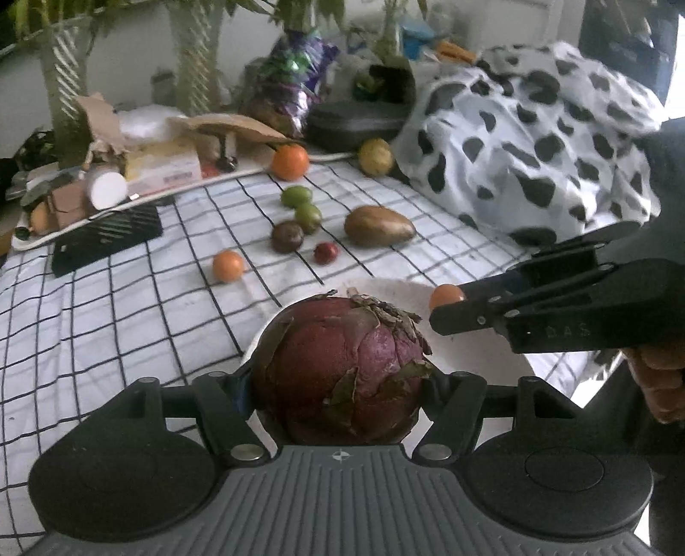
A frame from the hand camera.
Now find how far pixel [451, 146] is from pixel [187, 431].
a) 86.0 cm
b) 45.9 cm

b

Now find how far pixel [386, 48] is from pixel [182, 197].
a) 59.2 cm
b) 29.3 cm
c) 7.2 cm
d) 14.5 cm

a

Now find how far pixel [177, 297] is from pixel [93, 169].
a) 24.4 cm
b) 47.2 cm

a

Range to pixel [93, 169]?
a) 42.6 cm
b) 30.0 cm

b

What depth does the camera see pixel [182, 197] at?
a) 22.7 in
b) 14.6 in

b

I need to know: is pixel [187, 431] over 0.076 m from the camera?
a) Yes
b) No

a

